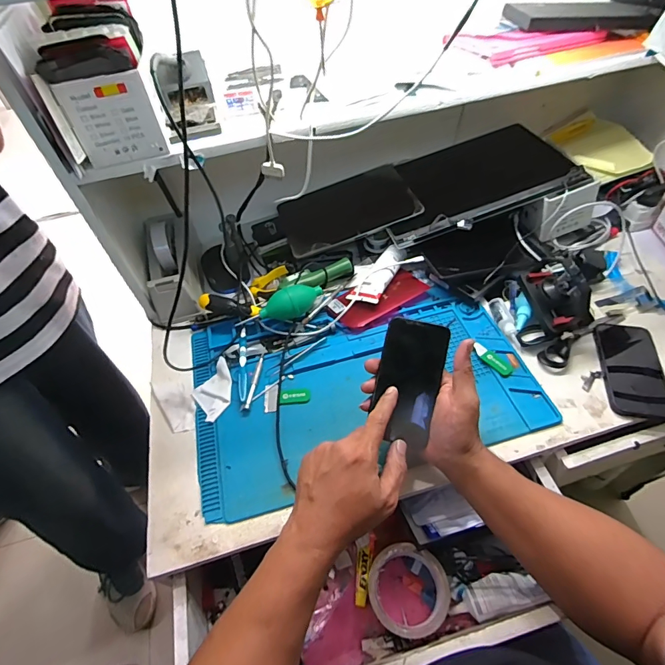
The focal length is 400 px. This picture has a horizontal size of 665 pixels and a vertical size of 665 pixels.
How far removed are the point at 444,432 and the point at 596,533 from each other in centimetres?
16.9

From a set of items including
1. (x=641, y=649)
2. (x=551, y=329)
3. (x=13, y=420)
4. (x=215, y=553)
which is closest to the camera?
(x=641, y=649)

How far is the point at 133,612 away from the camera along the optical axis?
1047mm

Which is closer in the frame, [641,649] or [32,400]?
[641,649]

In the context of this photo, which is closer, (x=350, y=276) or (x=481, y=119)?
(x=350, y=276)

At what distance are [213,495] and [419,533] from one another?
10.45 inches

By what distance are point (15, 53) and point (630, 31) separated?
0.828 meters

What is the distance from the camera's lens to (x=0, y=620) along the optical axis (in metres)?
1.190

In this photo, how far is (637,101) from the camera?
744 mm

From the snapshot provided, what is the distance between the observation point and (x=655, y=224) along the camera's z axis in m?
0.725

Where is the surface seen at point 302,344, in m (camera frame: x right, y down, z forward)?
(-0.047, 0.018, 0.626)

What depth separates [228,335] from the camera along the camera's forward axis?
0.663 metres

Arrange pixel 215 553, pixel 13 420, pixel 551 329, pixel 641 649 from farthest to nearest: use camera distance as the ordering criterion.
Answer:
1. pixel 13 420
2. pixel 551 329
3. pixel 215 553
4. pixel 641 649

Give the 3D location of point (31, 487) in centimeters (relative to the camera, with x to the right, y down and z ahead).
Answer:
(-56.9, 29.3, 74.8)

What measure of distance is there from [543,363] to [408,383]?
245mm

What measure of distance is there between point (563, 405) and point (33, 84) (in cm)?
73.2

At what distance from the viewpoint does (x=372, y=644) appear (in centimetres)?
48.5

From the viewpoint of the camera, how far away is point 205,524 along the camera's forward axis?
48.6cm

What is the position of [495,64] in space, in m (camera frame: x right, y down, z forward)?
(0.239, -0.393, 0.580)

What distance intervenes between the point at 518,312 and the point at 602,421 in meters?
0.193

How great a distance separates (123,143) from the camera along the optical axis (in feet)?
1.581

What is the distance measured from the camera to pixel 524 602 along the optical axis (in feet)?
1.519
